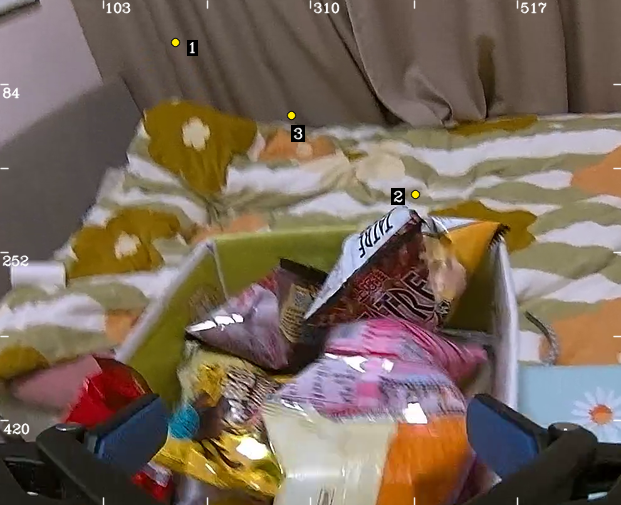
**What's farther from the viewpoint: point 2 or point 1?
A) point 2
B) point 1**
B)

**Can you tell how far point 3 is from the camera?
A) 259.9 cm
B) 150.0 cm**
B)

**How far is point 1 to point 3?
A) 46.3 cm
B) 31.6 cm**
A)

